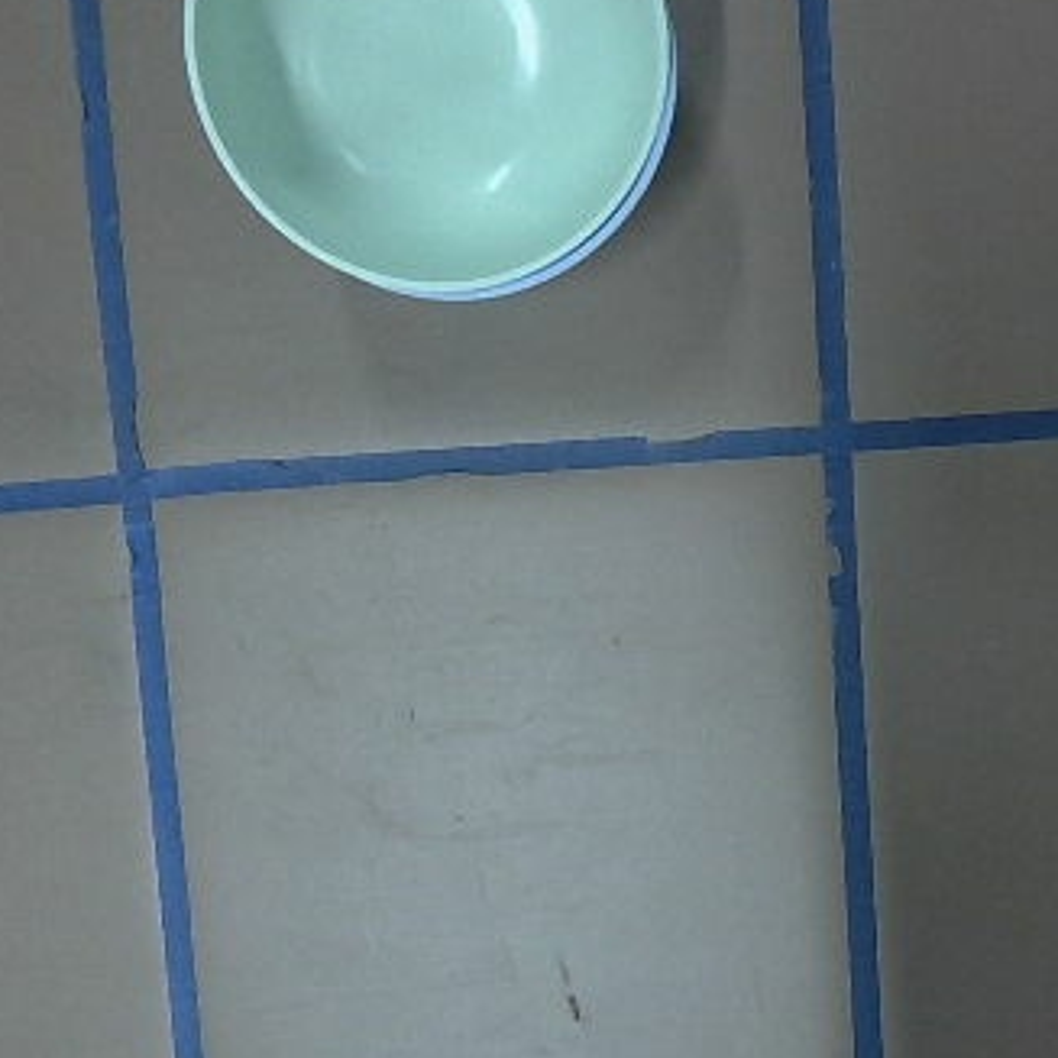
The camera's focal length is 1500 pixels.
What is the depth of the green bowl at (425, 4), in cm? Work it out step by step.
True size ≈ 14.1 cm
Edge pixels: (186, 46), (671, 46)
Size in the image = 671 - 186 = 485 px
Distance = focal length * true size / size in the image = 1500 * 14.1 / 485 = 43.6 cm
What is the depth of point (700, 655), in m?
0.518
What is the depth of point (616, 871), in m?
0.527
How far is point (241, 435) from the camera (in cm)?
51.4
